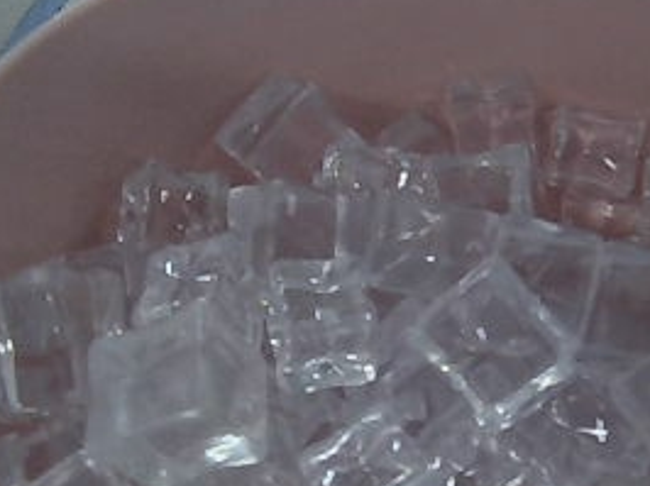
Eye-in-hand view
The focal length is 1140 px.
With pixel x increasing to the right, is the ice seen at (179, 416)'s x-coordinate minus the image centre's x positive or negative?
negative

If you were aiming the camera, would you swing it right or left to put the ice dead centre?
left

